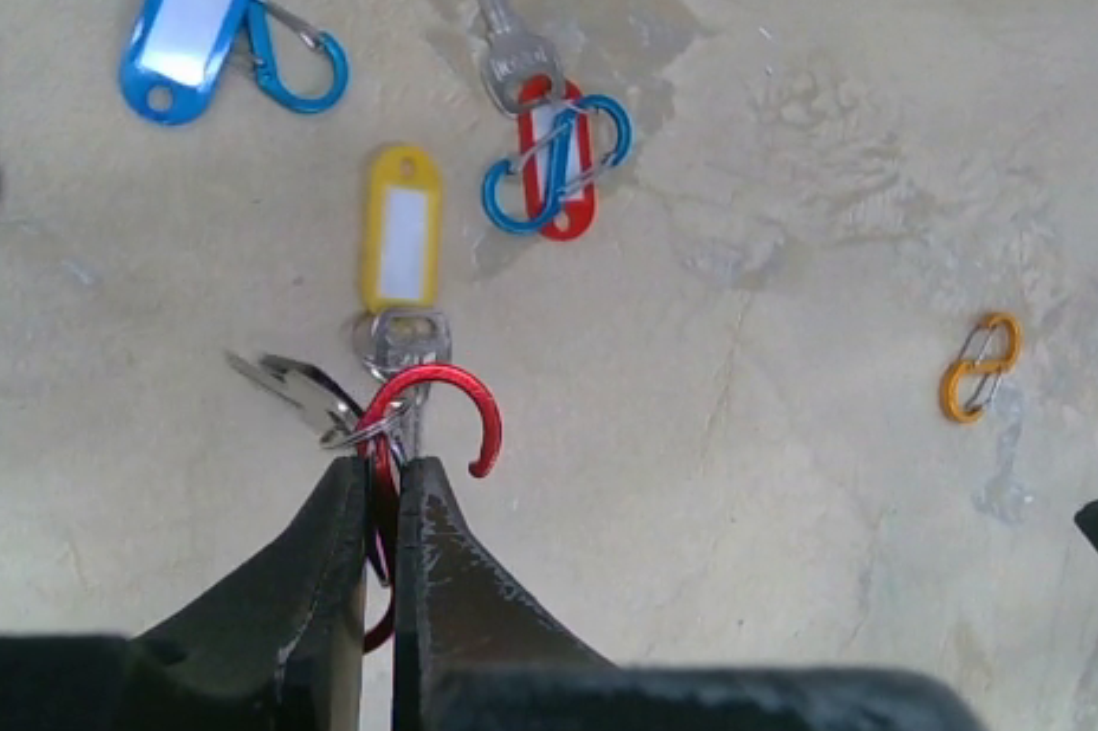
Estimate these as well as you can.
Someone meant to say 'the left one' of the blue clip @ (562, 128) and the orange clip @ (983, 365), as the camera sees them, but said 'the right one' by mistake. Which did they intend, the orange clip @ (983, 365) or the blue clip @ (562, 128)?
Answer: The blue clip.
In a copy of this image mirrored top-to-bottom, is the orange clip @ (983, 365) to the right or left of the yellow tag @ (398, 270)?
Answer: Right.
